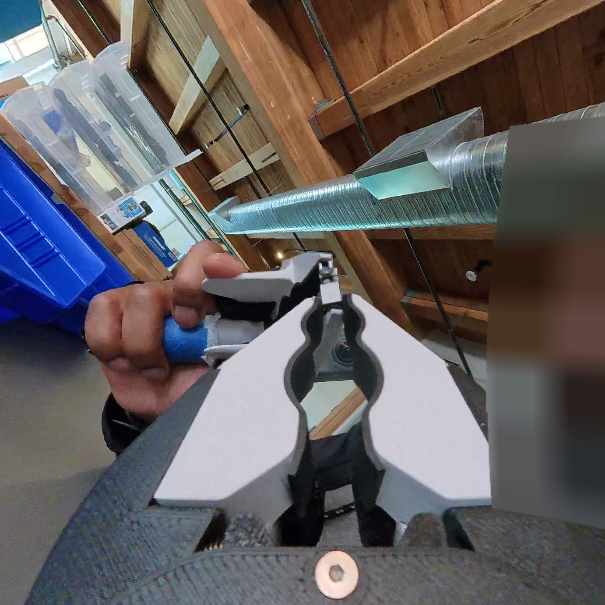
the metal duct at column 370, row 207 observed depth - 109 inches
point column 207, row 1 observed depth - 134 inches
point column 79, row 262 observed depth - 15 inches
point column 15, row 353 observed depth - 13 inches
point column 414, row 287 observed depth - 190 inches
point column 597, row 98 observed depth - 79 inches
